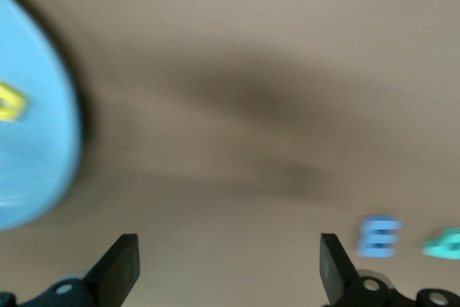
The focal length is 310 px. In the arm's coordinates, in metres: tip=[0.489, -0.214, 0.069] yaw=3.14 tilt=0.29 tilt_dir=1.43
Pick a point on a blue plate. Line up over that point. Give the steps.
Blue plate: at (36, 111)
Going straight down, the gripper lands at: (240, 167)
Offset right in the image ≈ -0.143 m
Offset up in the image ≈ 0.049 m
Image right, in the arm's axes = (cos(yaw), sin(yaw)) = (cos(3.14), sin(3.14)) = (-1.000, 0.002)
Image up, in the arm's axes = (-sin(yaw), cos(yaw)) = (-0.002, -1.000)
Move = offset right * image right + offset up * image up = -0.143 * (-1.000, 0.002) + 0.049 * (-0.002, -1.000) = (0.143, -0.049) m
New position = tip + move = (0.489, -0.214) + (0.143, -0.049) = (0.632, -0.263) m
Distance to move = sqrt(0.143^2 + (-0.049)^2) = 0.151 m
Already lined up (within 0.02 m)? 0.151 >= 0.02, so no
